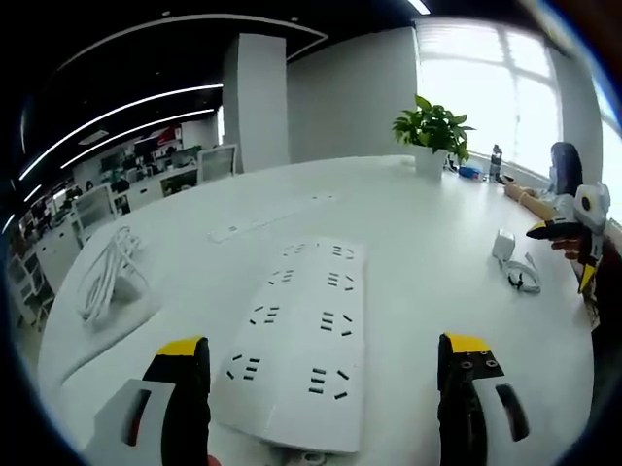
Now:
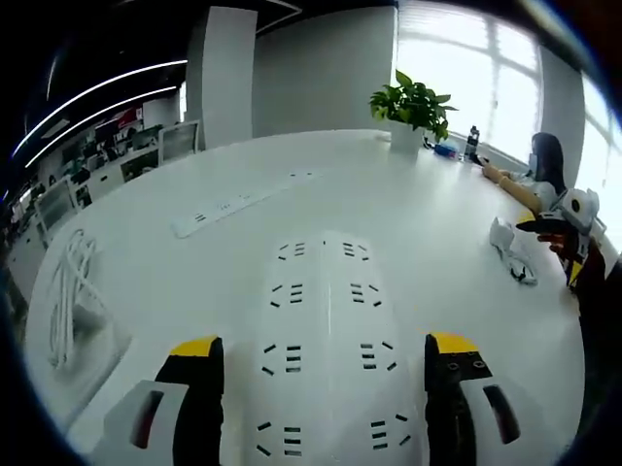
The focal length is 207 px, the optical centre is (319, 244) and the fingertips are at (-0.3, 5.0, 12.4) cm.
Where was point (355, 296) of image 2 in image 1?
[330, 281]
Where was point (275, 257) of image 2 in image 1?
[280, 254]
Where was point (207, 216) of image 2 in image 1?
[239, 227]
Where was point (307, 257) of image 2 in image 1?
[302, 254]
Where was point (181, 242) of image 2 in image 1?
[215, 246]
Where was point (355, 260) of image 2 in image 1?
[340, 258]
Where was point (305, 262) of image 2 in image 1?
[300, 257]
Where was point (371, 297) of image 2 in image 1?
[345, 284]
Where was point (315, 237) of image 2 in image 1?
[314, 240]
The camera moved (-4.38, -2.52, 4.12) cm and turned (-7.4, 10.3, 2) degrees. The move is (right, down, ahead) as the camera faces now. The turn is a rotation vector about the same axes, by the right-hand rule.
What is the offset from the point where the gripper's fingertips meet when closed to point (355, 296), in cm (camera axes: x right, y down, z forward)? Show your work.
In image 1: (330, 281)
Lens distortion: small
Without the rotation = (330, 281) rotated by (7.4, -10.3, -2) degrees = (294, 254)
Disparity in x = 294 − 355 = -61 px
Pixels from centre = 294 − 319 = -25 px
Depth = (focal length × move right − pixels from centre × move ahead) ÷ disparity = (207 × (-4.38) − (-25) × 4.12) ÷ (-61) = (-906.66 − (-103)) ÷ (-61) = -803.66 ÷ (-61) = 13.2 cm
Right of the camera = (x − centre x) × depth ÷ focal length = (355 − 319) × 13.2 ÷ 207 = 2.3 cm
Down from the camera = (y − centre y) × depth ÷ focal length = (296 − 244) × 13.2 ÷ 207 = 3.3 cm
Offset = (right, down, depth) − fingertips = (2.3, 3.3, 13.2) − (-0.3, 5.0, 12.4) = (2.6, -1.7, 0.8) cm
Between the fingers? maybe
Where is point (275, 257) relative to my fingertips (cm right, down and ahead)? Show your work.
In image 1: (280, 254)
Lens distortion: small
Without the rotation = (280, 254) rotated by (7.4, -10.3, -2) degrees = (239, 229)
Disparity in x = 239 − 275 = -36 px
Pixels from centre = 239 − 319 = -80 px
Depth = (focal length × move right − pixels from centre × move ahead) ÷ disparity = (207 × (-4.38) − (-80) × 4.12) ÷ (-36) = (-906.66 − (-329.6)) ÷ (-36) = -577.06 ÷ (-36) = 16.0 cm
Right of the camera = (x − centre x) × depth ÷ focal length = (275 − 319) × 16.0 ÷ 207 = -3.4 cm
Down from the camera = (y − centre y) × depth ÷ focal length = (257 − 244) × 16.0 ÷ 207 = 1.0 cm
Offset = (right, down, depth) − fingertips = (-3.4, 1.0, 16.0) − (-0.3, 5.0, 12.4) = (-3.1, -4.0, 3.6) cm
Between the fingers? no
